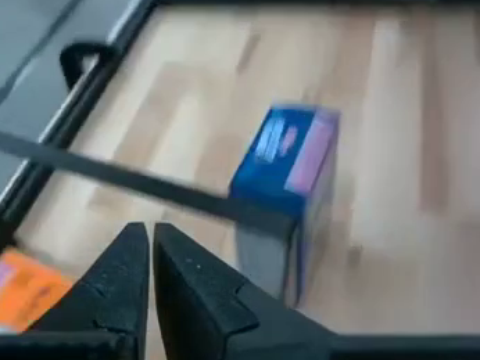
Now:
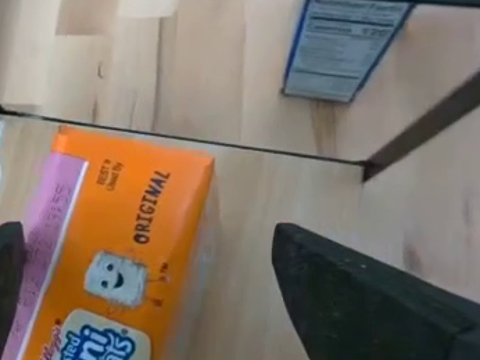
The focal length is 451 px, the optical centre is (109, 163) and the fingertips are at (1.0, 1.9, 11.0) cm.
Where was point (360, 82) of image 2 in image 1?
[281, 285]
